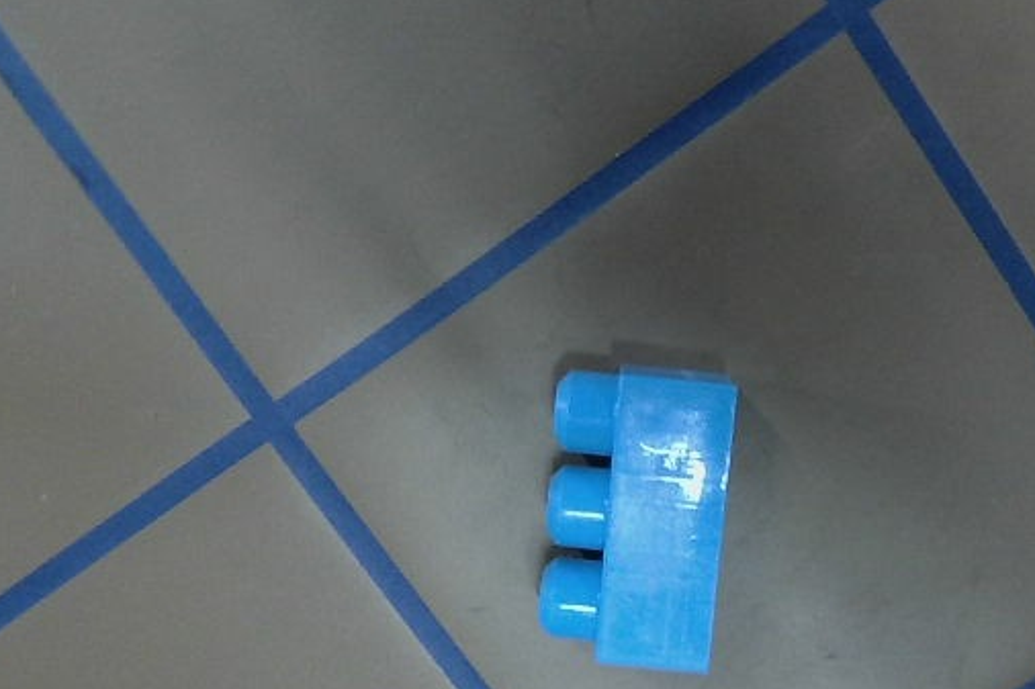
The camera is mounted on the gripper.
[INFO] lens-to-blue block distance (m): 0.301
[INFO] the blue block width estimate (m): 0.056
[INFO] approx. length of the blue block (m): 0.097
